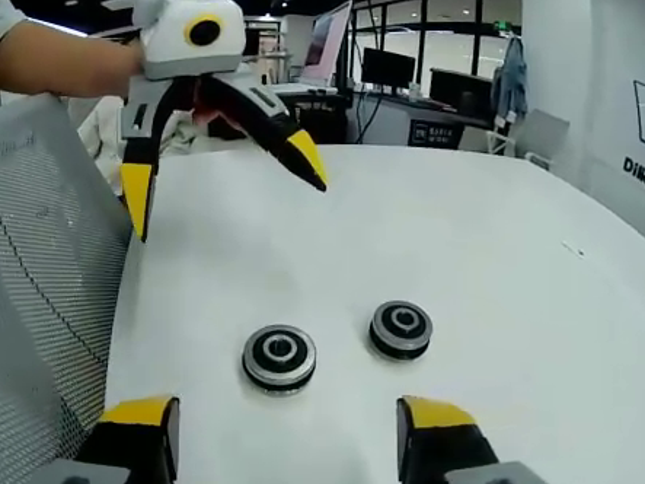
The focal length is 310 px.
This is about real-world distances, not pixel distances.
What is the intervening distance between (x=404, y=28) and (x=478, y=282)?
4542 millimetres

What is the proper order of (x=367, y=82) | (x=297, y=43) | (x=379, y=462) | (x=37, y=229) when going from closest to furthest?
(x=379, y=462), (x=37, y=229), (x=367, y=82), (x=297, y=43)

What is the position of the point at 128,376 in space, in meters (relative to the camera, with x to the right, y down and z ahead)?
(-0.117, 0.084, 0.150)

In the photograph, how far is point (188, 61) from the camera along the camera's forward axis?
183 mm

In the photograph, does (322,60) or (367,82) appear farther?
(367,82)

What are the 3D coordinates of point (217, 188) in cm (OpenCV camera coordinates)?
(-14.4, -7.5, 40.8)

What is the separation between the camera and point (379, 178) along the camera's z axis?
497 mm

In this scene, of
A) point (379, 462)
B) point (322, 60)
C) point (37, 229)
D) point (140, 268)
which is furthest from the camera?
point (322, 60)

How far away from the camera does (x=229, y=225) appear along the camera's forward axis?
0.322 meters

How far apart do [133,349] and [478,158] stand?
34.66 inches

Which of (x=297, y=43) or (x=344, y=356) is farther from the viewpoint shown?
(x=297, y=43)

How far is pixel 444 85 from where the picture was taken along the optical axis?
9.008 ft

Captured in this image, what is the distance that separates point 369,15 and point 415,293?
507.0 cm

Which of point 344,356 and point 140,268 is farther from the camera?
point 140,268

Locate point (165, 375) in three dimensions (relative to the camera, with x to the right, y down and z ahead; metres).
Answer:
(-0.094, 0.081, 0.158)

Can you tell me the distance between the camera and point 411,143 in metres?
2.072

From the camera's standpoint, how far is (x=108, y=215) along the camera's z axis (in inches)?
10.79

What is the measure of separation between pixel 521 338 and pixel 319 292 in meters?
0.179

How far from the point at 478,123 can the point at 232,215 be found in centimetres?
230.0

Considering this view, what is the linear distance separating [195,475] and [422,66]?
14.402 ft

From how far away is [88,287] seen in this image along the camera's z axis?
0.656 ft

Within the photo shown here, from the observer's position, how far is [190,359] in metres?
0.171

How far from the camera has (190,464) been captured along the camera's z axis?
0.374 feet
